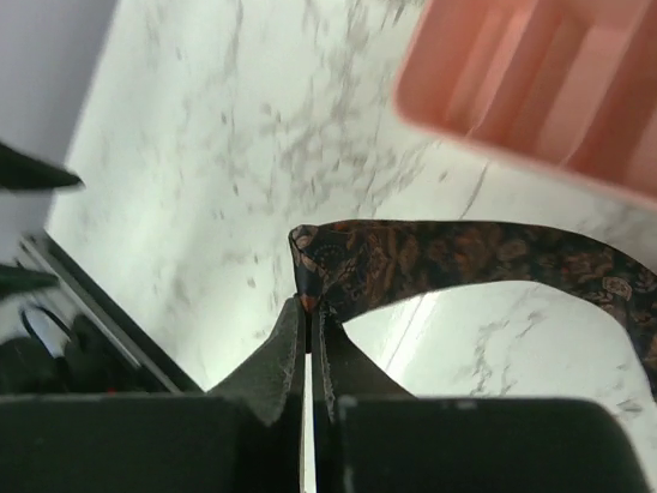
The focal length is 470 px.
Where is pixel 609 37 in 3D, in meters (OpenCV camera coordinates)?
(0.195, -0.145, 0.326)

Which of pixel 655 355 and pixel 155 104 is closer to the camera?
pixel 655 355

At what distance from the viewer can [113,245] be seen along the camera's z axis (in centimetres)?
62.3

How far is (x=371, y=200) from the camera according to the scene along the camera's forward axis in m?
0.42

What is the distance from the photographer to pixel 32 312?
2.339ft

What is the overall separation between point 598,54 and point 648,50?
0.04 m

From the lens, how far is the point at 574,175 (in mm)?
292

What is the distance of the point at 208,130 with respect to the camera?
1.770 ft

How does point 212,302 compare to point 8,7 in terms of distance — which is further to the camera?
point 8,7

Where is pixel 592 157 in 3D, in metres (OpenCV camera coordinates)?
(0.183, -0.061, 0.326)

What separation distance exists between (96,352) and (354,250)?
0.57m

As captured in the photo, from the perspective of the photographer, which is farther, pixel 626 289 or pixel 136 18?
pixel 136 18

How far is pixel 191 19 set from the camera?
0.57m

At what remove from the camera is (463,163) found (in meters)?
0.38

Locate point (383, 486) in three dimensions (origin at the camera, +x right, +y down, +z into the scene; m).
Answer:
(0.004, 0.015, 0.030)

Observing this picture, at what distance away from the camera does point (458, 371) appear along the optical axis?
1.221 ft

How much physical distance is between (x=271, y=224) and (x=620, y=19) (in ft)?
1.08

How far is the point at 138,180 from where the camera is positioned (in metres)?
0.60

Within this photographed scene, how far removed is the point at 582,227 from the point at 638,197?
85 mm

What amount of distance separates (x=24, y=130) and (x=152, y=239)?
307mm

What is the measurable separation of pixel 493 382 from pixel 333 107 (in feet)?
0.92

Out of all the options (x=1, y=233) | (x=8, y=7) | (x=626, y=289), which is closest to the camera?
(x=626, y=289)

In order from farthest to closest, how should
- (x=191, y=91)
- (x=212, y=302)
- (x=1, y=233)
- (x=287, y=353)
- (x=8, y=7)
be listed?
1. (x=1, y=233)
2. (x=8, y=7)
3. (x=191, y=91)
4. (x=212, y=302)
5. (x=287, y=353)
